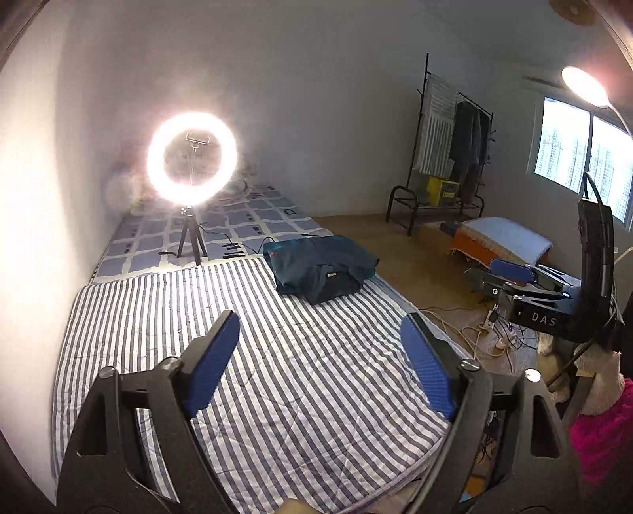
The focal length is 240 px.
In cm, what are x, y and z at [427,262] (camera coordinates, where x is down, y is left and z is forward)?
(7.1, -81.1, 164.1)

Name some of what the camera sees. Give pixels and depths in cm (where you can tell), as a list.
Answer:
- dark teal garment [323, 269]: 68.5 cm
- pink sleeve [605, 435]
- tripod [190, 230]
- striped bed cover [139, 308]: 53.8 cm

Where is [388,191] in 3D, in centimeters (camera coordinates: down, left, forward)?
(-59.2, -69.4, 221.0)

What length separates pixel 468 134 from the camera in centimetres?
192.2

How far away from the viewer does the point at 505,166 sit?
238.9 cm

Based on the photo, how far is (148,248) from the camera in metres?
0.800

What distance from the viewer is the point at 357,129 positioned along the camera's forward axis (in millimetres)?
1789

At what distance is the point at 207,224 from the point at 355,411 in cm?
100.7

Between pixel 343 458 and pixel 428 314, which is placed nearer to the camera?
pixel 343 458

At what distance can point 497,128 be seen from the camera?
2.323 metres

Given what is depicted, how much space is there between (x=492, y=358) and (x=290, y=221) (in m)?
1.227

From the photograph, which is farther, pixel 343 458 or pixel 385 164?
pixel 385 164

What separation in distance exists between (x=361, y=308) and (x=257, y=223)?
69.4 centimetres

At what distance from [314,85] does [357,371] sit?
1.803 metres

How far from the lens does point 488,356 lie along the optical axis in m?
0.852

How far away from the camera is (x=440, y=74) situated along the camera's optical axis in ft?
5.750

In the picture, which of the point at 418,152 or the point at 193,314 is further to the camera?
the point at 418,152

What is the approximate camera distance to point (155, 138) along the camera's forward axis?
55.1 cm
